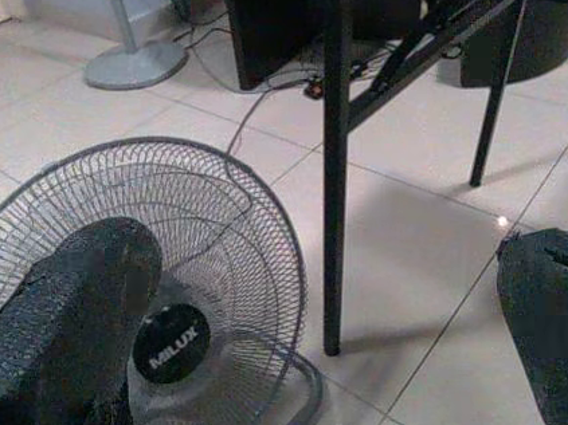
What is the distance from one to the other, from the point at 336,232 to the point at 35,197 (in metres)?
0.384

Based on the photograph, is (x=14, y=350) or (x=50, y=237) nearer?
(x=14, y=350)

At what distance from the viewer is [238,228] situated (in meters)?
0.699

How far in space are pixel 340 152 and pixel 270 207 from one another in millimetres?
114

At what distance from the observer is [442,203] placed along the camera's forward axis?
121.6 cm

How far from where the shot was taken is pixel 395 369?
0.927m

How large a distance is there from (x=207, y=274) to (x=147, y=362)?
0.467 feet

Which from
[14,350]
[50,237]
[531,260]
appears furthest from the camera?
[50,237]

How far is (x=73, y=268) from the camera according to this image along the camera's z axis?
0.245 ft

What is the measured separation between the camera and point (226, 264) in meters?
0.709

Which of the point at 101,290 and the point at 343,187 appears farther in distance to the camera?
the point at 343,187

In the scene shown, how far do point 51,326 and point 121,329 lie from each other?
17 mm

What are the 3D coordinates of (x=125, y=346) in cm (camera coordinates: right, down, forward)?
(-2.5, 2.1, 8.6)

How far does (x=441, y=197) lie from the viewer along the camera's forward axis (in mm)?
1228

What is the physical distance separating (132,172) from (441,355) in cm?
61.7

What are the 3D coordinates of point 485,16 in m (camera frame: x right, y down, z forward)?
(0.298, -0.290, 0.808)

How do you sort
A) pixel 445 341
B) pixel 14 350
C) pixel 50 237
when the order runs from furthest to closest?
pixel 445 341 → pixel 50 237 → pixel 14 350

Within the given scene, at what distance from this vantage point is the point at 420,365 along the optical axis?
3.047ft

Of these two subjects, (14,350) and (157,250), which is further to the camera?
(157,250)

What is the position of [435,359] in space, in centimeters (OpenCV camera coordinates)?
(25.8, 25.0, 93.3)

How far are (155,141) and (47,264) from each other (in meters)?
0.525

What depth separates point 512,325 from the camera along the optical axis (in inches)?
3.67

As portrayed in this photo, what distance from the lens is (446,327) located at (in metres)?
0.976
